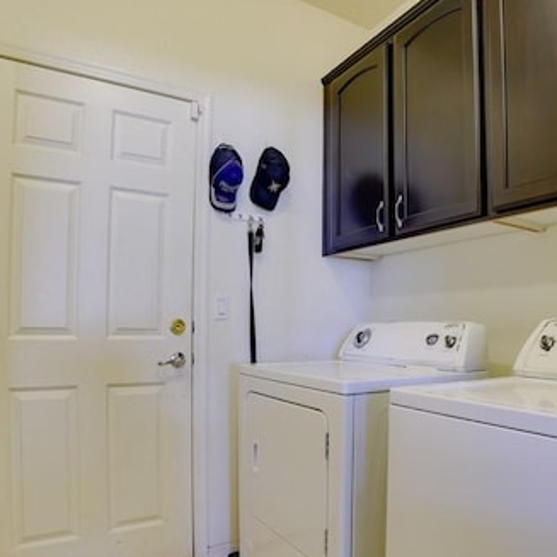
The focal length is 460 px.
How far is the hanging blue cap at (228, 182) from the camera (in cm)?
203.5
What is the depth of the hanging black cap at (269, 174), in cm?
213.3
